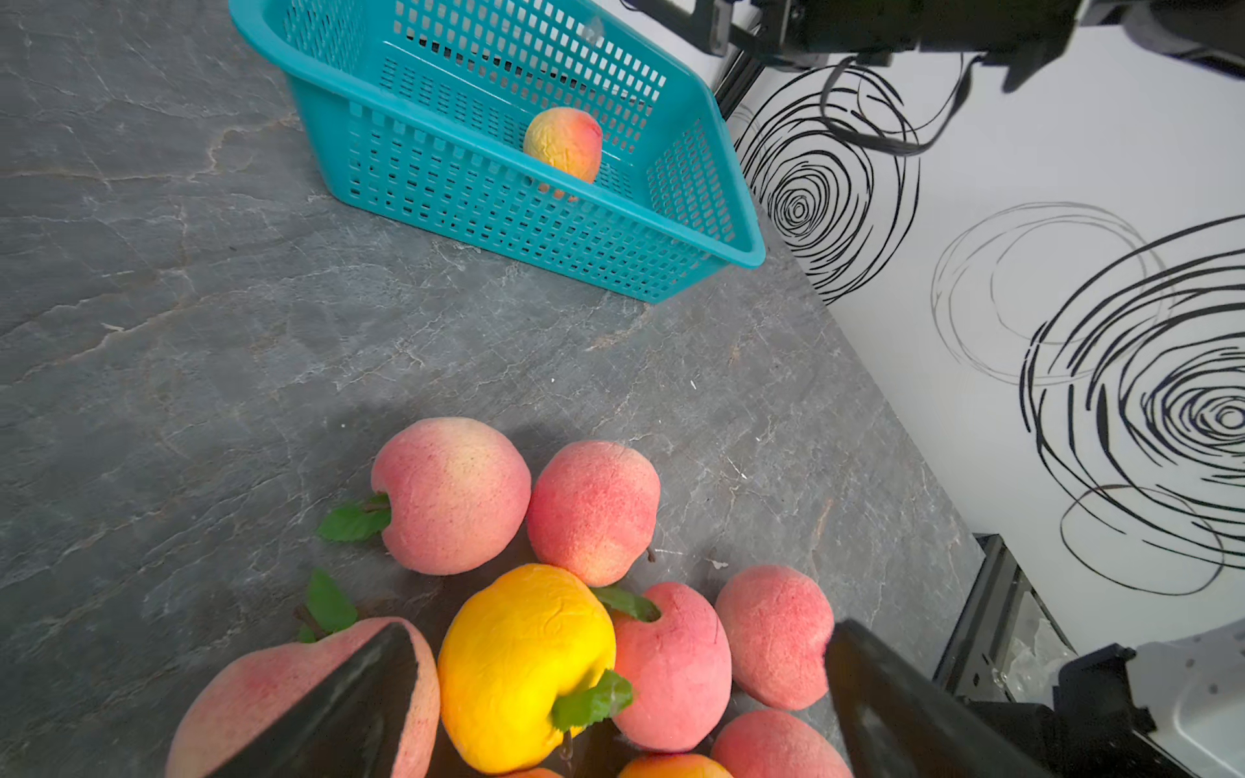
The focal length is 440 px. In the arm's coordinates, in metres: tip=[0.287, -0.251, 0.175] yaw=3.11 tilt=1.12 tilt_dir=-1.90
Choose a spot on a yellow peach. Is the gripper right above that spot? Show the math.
Yellow peach: pixel (526, 666)
Where the gripper would land: (475, 663)
Error right in the image ≈ 0.019 m
Error up in the image ≈ -0.001 m
Image right, in the arm's axes = (cos(yaw), sin(yaw)) = (cos(3.11), sin(3.11)) = (-1.000, 0.032)
Image up, in the arm's axes = (-sin(yaw), cos(yaw)) = (-0.032, -1.000)
Move = error right × image right + error up × image up = 0.019 × (-1.000, 0.032) + (-0.001) × (-0.032, -1.000) = (-0.019, 0.002) m
New position = tip + move = (0.287, -0.251) + (-0.019, 0.002) = (0.268, -0.249) m
Length of the move = √((-0.019)² + 0.002²) = 0.019 m
Lined up (within 0.02 m)? 0.019 < 0.02, so yes
